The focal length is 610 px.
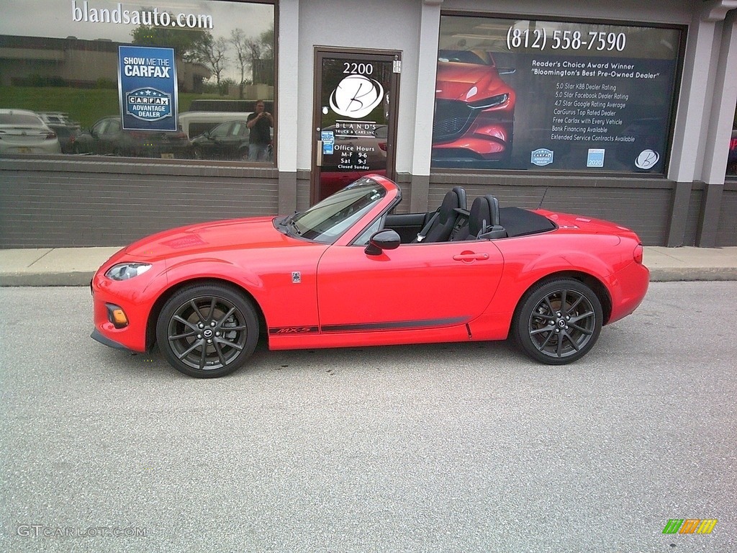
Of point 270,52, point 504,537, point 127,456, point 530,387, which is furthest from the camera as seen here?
point 270,52

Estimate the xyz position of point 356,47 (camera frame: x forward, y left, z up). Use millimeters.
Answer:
(8695, 168, 3248)

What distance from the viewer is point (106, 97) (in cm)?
840

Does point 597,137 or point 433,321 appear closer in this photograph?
point 433,321

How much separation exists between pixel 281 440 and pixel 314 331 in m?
1.07

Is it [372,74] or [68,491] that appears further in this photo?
[372,74]

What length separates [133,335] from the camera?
4.41 m

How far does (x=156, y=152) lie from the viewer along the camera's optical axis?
8633mm

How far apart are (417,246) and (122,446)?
247 cm

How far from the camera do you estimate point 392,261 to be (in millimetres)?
4605

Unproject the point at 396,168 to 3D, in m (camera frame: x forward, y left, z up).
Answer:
(9.12, -0.42, 1.60)

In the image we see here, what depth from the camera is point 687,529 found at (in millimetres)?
2977

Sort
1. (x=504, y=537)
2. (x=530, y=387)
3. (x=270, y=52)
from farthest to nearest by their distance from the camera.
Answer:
1. (x=270, y=52)
2. (x=530, y=387)
3. (x=504, y=537)

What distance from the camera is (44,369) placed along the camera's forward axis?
4.65m

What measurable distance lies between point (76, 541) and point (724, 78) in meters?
9.99

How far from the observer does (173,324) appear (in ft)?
14.5

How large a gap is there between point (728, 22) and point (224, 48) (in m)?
7.36

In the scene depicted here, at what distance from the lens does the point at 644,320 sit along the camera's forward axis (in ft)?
20.7

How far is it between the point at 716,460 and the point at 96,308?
4.25 m

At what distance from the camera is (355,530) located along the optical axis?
2.90 meters

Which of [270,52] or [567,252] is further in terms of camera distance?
[270,52]

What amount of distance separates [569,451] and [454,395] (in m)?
0.96

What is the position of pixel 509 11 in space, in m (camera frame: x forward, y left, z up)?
(8.91, -2.04, 3.84)
